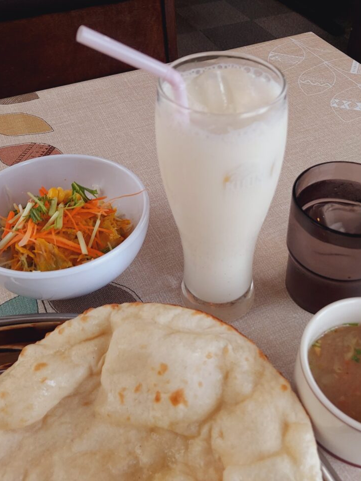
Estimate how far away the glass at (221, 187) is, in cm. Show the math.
Edges: (221, 51), (221, 319)
Physical size ≈ 16.6 cm
Size in pixels = 319 - 51 = 268 px
Focal length ≈ 460 px
Depth = focal length · physical size / size in pixels = 460 · 16.6 / 268 = 28.5 cm
